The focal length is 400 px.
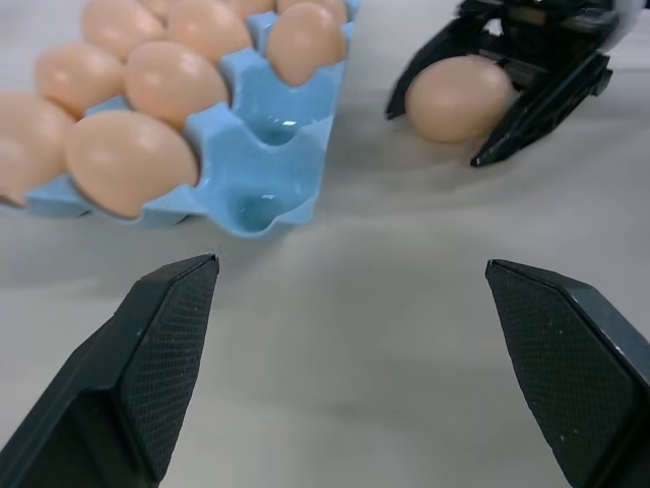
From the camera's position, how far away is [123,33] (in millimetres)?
197

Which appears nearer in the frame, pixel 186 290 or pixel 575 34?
pixel 186 290

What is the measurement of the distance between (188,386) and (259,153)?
0.107m

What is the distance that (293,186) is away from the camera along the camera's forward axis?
0.167 m

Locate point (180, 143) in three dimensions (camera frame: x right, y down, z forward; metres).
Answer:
(-0.055, -0.039, 0.151)

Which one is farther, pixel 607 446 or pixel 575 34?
pixel 575 34

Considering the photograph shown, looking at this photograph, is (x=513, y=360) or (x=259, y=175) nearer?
(x=513, y=360)

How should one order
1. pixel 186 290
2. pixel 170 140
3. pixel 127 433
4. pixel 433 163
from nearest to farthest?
1. pixel 127 433
2. pixel 186 290
3. pixel 170 140
4. pixel 433 163

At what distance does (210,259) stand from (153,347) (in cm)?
3.6

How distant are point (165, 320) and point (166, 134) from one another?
0.330 ft

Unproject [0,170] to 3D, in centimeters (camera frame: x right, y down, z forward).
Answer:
(-12.3, -2.9, 15.0)

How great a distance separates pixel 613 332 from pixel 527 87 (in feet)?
0.518

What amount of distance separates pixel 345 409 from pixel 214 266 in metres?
0.058

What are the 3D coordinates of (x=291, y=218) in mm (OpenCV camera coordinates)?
(-11, -9, 133)

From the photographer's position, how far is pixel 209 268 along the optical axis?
9.6 centimetres

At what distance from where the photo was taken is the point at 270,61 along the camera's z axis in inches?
7.89

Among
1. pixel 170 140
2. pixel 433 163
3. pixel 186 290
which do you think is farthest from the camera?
pixel 433 163

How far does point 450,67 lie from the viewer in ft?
0.608

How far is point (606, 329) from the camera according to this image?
6.4cm

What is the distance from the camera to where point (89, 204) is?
0.473 feet

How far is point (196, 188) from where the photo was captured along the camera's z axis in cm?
14.7

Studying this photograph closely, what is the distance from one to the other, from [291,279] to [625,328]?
0.370ft

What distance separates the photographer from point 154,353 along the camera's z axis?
6.5cm
